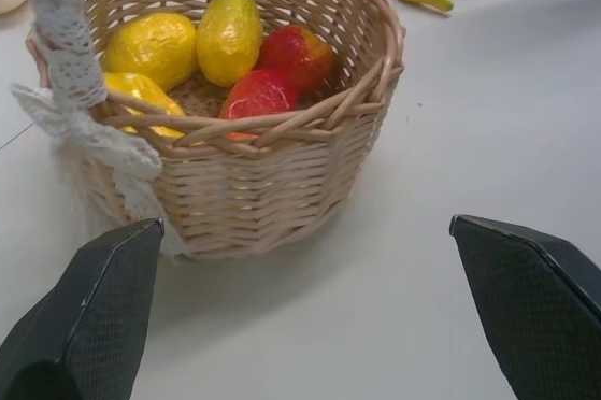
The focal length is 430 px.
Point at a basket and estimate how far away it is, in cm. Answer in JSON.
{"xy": [234, 199], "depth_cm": 19.3}
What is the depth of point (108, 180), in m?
0.19
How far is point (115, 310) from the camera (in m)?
0.07
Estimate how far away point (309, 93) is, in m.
0.30
